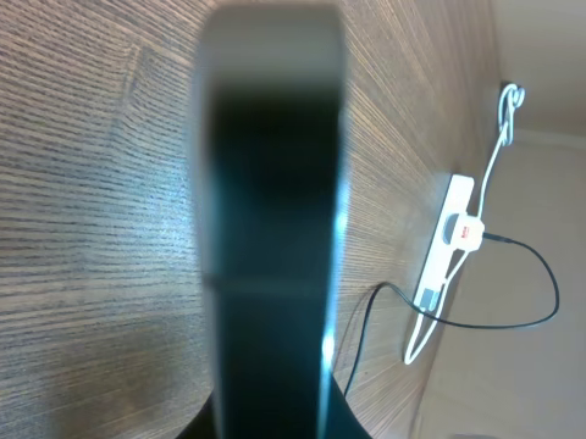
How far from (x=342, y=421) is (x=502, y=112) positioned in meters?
0.851

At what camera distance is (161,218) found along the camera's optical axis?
0.160 meters

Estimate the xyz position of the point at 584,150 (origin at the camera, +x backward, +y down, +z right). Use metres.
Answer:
(-0.824, -0.141, 0.597)

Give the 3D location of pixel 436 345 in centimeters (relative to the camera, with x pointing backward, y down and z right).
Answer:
(-88.9, 28.2, 31.9)

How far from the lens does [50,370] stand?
13.5 cm

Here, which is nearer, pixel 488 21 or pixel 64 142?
pixel 64 142

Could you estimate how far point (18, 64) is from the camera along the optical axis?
106mm

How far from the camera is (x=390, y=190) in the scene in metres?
0.377

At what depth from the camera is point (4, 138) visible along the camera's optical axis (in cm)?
10.7

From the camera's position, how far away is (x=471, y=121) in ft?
1.965

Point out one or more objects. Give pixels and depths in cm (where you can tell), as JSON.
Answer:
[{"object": "phone", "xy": [269, 220]}, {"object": "socket", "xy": [453, 232], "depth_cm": 55.9}]

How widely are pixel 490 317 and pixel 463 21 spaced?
0.670 metres

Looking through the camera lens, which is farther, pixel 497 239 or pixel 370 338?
pixel 497 239

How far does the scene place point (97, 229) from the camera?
0.137 metres

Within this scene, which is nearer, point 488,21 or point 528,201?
point 488,21

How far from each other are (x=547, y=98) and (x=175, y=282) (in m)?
0.814

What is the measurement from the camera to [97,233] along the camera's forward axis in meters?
0.138

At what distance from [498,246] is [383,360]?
1.657ft
